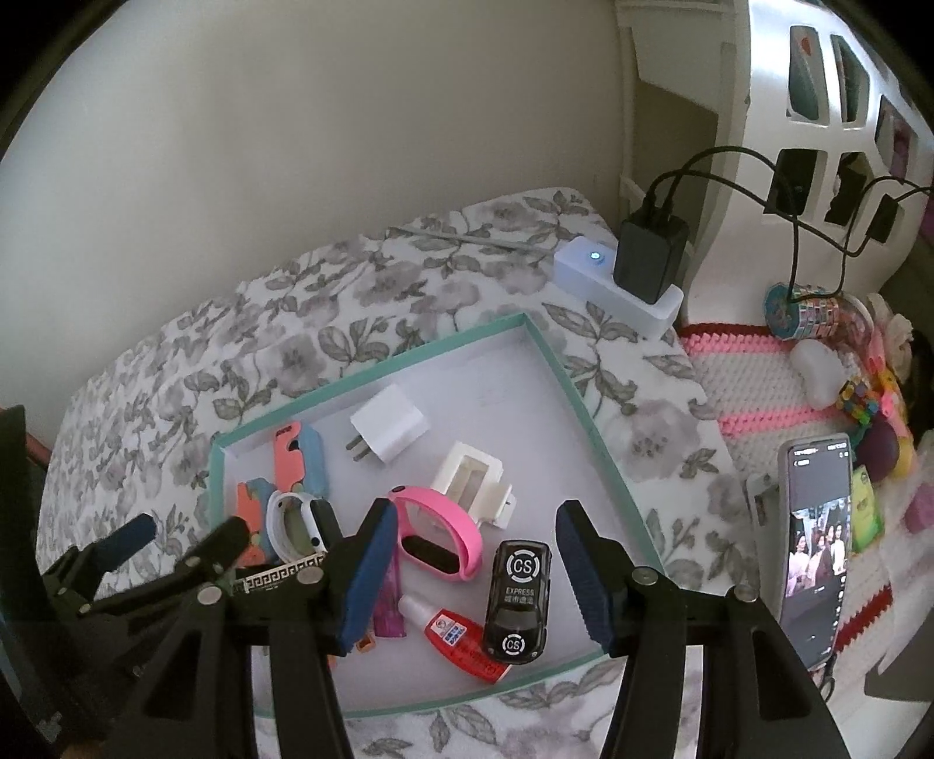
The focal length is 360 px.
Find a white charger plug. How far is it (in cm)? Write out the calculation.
Location: (391, 432)
Edge pixels: (362, 406), (401, 451)
Span in the image = sqrt((401 - 362)**2 + (451 - 406)**2) = 60 px
True span ~ 4.1 cm
Distance = focal length * true span / span in the image = 360 * 4.1 / 60 = 24.6 cm
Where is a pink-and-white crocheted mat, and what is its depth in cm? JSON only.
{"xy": [759, 374], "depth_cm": 24.7}
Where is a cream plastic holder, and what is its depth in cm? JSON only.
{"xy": [473, 485], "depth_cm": 21.0}
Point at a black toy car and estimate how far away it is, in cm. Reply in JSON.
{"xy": [520, 602], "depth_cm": 16.2}
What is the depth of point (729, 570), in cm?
17.4
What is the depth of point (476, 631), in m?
0.176
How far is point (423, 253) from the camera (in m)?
0.368
